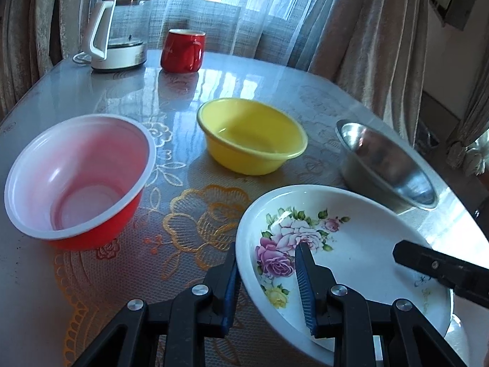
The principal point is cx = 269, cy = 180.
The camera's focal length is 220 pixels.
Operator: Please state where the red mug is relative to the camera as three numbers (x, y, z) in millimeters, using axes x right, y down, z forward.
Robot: [-162, -259, 327]
